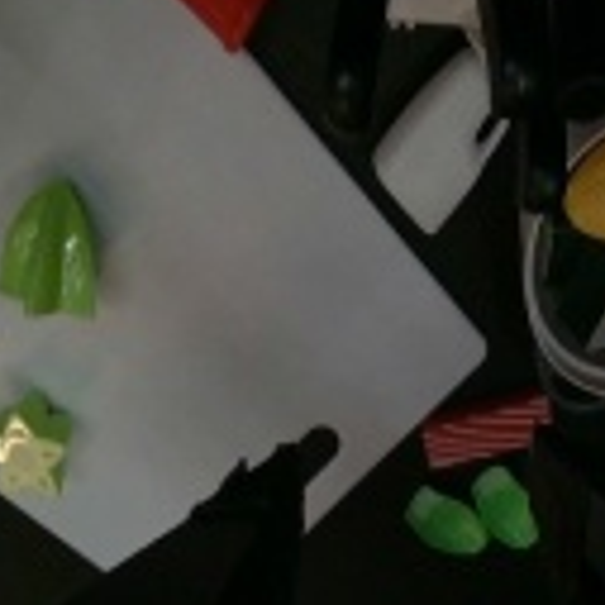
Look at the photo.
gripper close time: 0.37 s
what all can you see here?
a pale board, cut green pieces, a red striped object, small green things, a white blade-like thing, something yellow at the edge and dark gripper parts
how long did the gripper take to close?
0.37 s
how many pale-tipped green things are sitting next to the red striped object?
two
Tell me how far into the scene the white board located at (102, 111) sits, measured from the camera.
Approx. 0.368 m
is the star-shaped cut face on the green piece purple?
no, it's pale yellow
